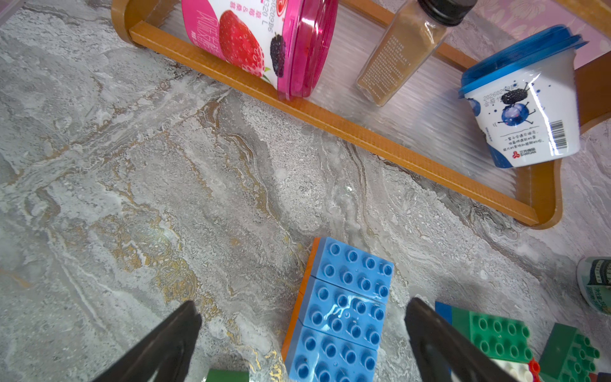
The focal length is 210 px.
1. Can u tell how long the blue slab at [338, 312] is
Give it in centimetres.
The actual length of the blue slab at [338, 312] is close to 7 cm.
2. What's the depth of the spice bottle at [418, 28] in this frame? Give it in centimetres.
Relative to the camera, the spice bottle at [418, 28] sits at a depth of 17 cm.
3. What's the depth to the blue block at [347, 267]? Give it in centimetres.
From the viewpoint of this photo, the blue block at [347, 267] is 17 cm away.
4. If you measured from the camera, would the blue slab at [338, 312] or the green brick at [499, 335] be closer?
Comparing the blue slab at [338, 312] with the green brick at [499, 335], the nearer to the camera is the blue slab.
